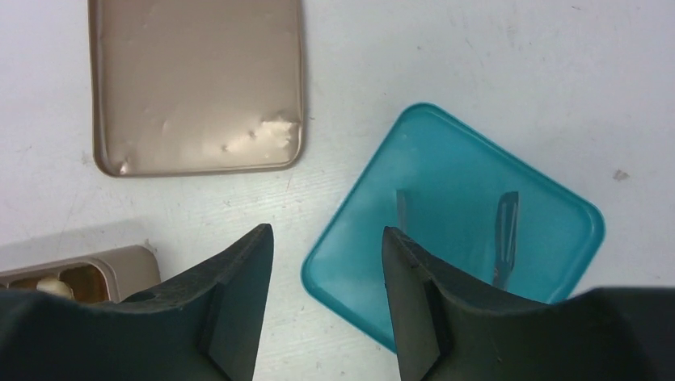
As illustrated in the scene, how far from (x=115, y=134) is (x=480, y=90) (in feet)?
1.05

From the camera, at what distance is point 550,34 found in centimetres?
28.6

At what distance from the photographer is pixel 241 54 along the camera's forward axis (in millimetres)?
302

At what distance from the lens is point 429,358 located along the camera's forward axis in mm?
77

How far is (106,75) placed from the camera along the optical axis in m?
0.31

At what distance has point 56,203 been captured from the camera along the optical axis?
1.029 feet

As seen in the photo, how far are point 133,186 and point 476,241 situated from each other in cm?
29.9

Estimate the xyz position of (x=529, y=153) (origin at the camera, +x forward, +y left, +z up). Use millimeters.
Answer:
(286, -156, 30)

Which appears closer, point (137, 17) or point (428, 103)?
point (428, 103)

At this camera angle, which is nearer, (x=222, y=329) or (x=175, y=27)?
(x=222, y=329)

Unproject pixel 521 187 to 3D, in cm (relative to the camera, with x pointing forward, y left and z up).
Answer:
(28.4, -14.8, 0.2)

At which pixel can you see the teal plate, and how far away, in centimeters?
(445, 181), 28.9 centimeters

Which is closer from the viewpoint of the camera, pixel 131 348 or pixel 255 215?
pixel 131 348

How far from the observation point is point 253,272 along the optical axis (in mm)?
110

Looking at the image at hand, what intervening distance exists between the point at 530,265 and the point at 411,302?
0.24 metres

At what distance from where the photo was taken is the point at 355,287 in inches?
11.53

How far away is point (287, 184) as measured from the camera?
0.983 ft

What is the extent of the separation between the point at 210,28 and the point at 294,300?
0.25m
